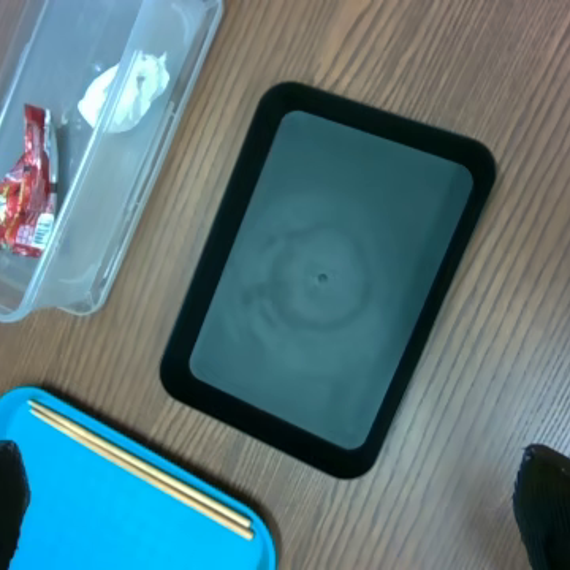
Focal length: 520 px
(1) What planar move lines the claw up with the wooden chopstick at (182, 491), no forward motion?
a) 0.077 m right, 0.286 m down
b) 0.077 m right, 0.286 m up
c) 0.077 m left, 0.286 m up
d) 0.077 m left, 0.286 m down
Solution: d)
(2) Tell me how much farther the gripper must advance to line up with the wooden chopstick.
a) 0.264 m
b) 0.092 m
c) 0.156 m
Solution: a)
